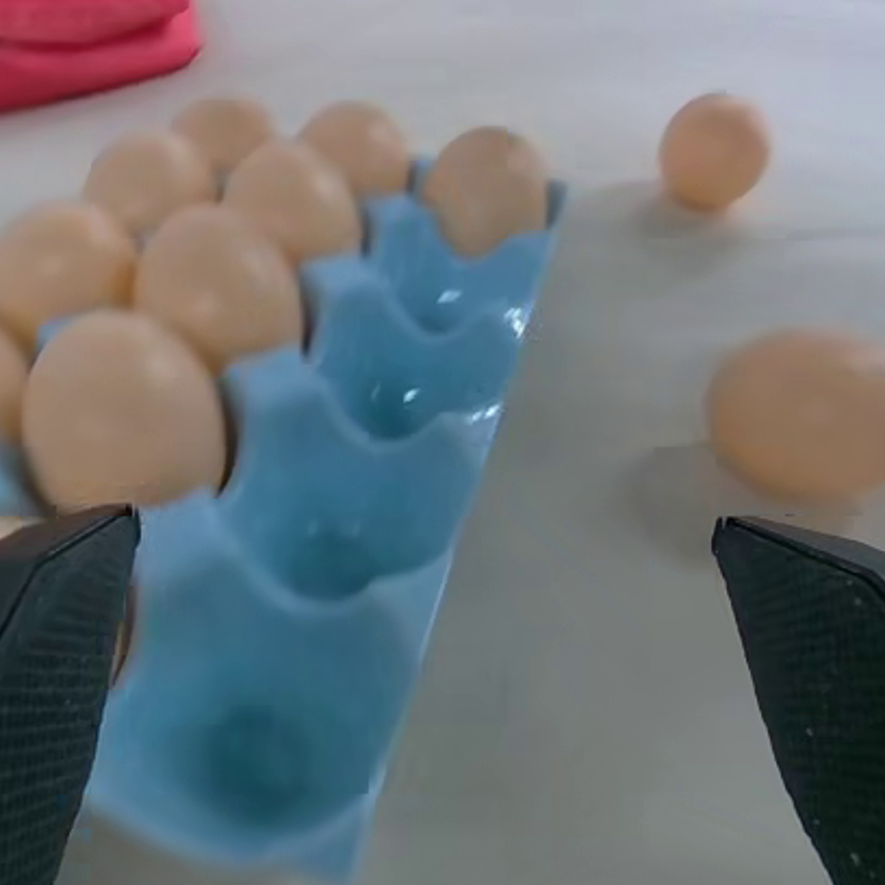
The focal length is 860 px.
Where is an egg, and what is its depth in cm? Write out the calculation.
Location: (818, 417)
Opposite edges: (817, 330), (817, 502)
Apparent size = 502 - 330 = 172 px
Physical size: about 3.9 cm
Depth = focal length * physical size / apparent size = 860 * 3.9 / 172 = 19.5 cm
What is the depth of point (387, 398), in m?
0.205
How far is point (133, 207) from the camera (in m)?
0.221
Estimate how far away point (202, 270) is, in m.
0.186
